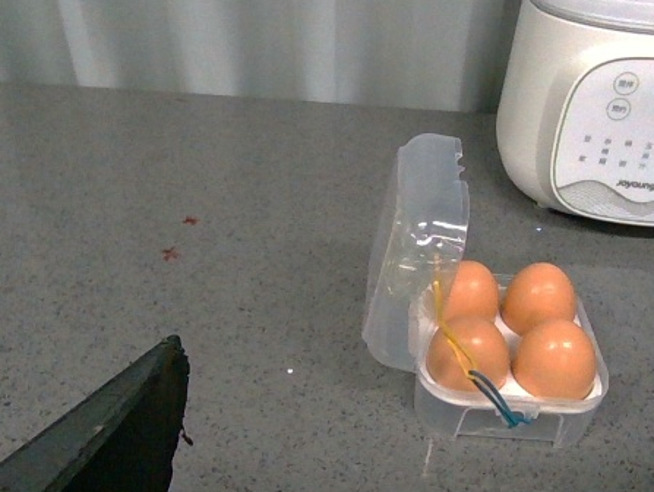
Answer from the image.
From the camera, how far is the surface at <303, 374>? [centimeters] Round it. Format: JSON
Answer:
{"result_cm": 34}
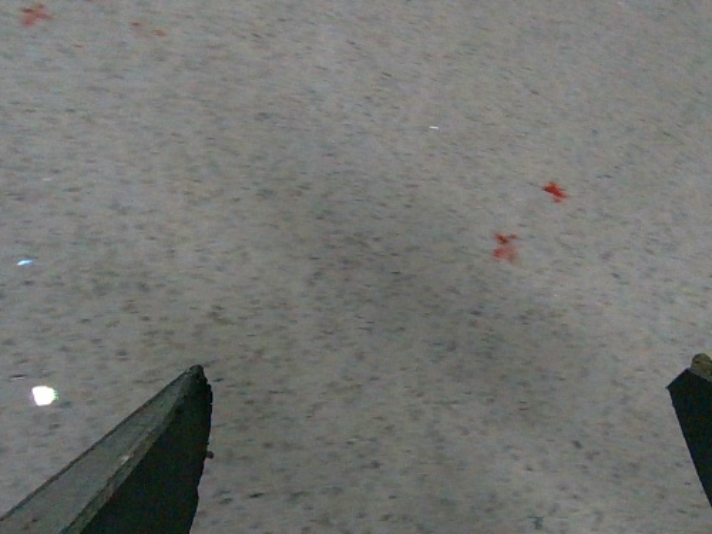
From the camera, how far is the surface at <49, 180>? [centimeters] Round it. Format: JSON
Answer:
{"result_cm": 23}
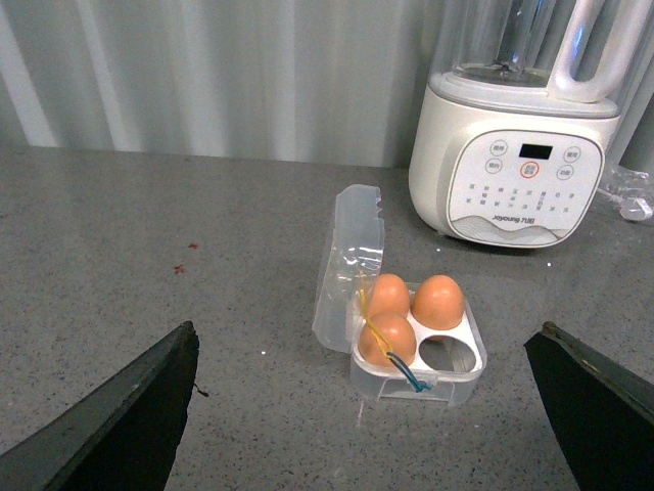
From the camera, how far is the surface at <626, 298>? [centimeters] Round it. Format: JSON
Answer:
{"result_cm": 43}
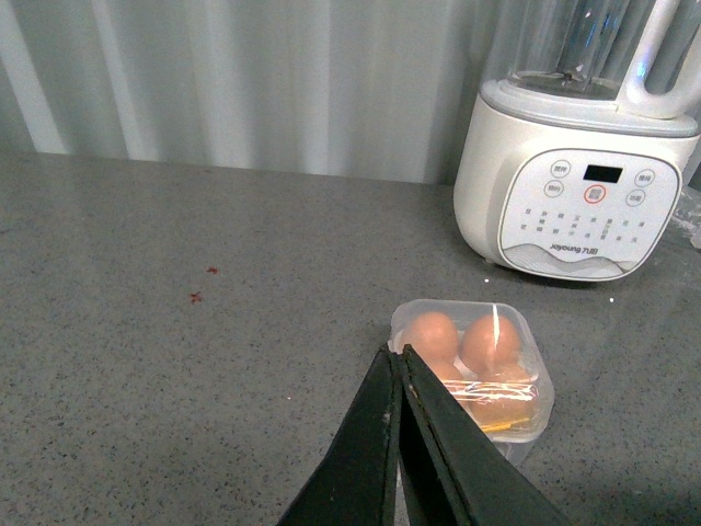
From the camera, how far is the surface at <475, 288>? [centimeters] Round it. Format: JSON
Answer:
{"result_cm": 45}
